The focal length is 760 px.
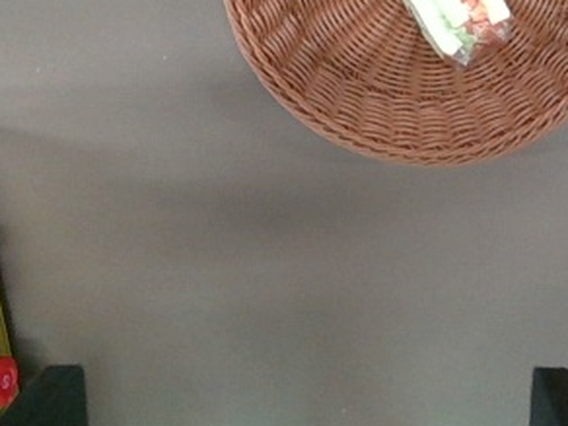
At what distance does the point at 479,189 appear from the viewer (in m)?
0.604

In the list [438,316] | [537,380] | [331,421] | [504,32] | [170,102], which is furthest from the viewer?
[331,421]

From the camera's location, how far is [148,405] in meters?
0.740

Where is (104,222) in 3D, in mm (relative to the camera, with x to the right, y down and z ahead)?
(-151, 7, 668)

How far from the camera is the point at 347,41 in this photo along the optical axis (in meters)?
0.558

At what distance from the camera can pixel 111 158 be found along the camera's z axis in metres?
0.641

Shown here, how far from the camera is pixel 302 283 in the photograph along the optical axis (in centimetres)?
66.4

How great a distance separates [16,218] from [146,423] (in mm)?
228

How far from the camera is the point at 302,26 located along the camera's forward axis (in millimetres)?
559

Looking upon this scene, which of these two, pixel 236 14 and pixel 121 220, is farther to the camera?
pixel 121 220

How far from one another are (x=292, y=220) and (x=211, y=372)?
17.2 centimetres

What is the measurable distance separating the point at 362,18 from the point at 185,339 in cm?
33.3

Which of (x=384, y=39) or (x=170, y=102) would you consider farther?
(x=170, y=102)

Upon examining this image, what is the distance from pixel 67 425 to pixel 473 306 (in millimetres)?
541

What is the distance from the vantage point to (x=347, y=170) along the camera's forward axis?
0.615m

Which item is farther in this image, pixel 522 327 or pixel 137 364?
pixel 137 364

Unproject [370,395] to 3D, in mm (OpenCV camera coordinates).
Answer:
(80, 165, 702)

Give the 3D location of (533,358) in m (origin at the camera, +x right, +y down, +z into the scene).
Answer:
(0.221, 0.129, 0.661)

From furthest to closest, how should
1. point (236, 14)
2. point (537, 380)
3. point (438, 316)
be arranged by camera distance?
1. point (438, 316)
2. point (236, 14)
3. point (537, 380)

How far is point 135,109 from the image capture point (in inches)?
24.45

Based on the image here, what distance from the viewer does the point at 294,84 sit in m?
0.545

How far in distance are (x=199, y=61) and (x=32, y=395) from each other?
480 millimetres

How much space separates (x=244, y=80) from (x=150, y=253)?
0.178 metres
